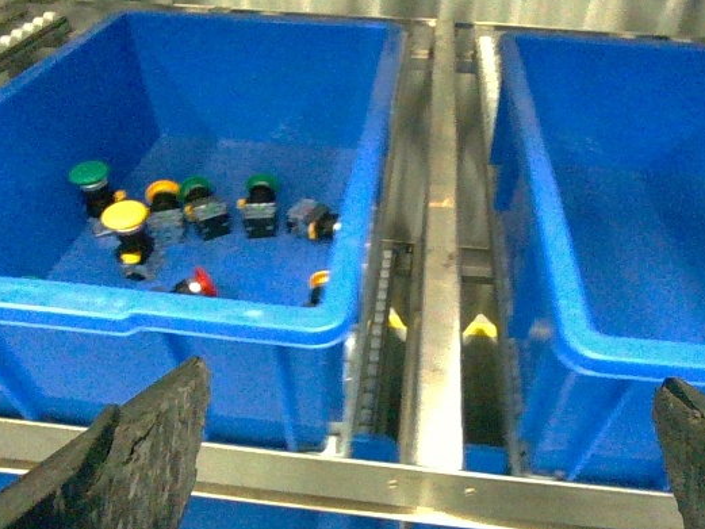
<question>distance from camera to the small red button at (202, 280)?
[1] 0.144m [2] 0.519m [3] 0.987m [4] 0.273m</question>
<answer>2</answer>
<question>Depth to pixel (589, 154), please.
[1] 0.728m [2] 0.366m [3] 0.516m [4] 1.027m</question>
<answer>1</answer>
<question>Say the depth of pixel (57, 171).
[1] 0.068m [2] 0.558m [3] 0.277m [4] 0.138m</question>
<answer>2</answer>
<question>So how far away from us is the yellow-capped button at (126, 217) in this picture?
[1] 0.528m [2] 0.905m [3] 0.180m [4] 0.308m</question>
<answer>1</answer>
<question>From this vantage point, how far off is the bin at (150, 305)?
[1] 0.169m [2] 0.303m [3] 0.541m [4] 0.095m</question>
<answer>2</answer>
